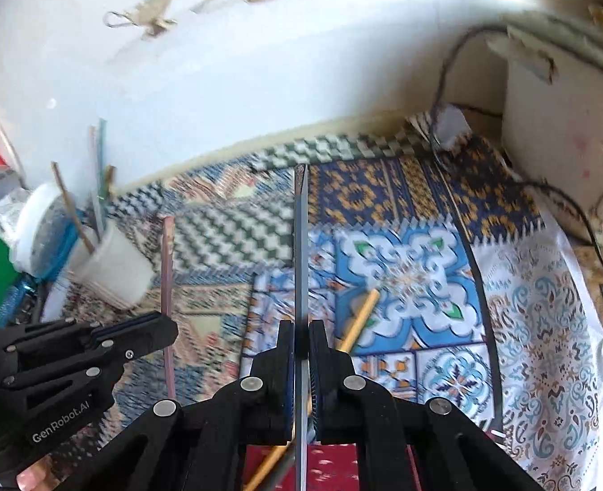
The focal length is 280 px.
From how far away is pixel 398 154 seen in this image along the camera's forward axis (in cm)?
34.5

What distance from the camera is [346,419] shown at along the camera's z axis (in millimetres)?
65

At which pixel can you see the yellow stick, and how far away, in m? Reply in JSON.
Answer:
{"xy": [360, 319], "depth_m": 0.220}

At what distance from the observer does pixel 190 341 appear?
0.835 ft

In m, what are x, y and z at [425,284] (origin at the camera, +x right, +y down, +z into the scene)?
(0.110, 0.034, 0.228)

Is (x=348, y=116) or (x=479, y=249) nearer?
(x=479, y=249)

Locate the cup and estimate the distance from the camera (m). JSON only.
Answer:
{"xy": [111, 266], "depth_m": 0.262}

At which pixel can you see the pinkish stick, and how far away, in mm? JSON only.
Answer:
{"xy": [167, 257], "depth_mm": 157}

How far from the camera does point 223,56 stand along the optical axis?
0.930ft

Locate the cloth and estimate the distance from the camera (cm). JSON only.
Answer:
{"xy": [393, 257], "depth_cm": 25.1}

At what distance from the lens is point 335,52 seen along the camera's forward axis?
282 mm

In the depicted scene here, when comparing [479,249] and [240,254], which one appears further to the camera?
[240,254]

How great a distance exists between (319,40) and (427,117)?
0.16 m

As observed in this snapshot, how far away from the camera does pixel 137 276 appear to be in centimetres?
30.0

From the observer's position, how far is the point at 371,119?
13.82 inches

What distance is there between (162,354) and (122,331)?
0.15 meters

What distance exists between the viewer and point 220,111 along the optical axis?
0.35 metres

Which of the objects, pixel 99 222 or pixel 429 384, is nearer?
pixel 429 384

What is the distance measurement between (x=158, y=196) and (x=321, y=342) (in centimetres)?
43.3

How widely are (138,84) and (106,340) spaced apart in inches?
14.22

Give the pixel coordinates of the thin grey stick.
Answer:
[300,243]

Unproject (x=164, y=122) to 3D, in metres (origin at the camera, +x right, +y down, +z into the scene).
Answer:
(-0.206, -0.191, 0.355)
